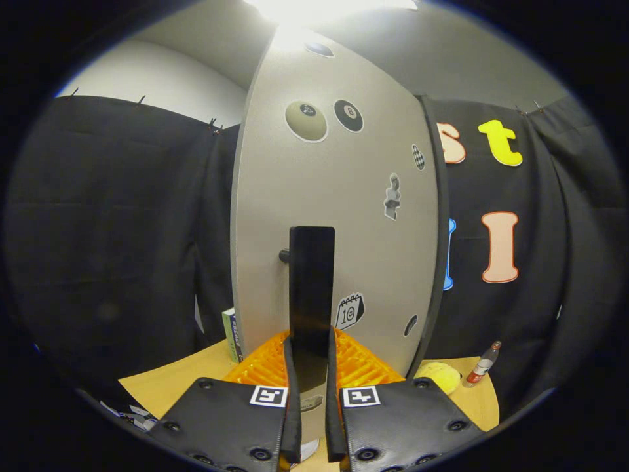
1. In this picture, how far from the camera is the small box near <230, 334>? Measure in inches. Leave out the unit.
22.9
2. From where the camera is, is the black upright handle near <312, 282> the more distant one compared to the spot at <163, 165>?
Nope.
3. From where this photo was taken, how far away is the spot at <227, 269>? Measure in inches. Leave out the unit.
36.3
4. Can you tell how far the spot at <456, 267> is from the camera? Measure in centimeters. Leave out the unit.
61.8
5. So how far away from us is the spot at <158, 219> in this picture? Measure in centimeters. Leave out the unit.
79.5
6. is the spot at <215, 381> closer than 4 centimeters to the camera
Nope.
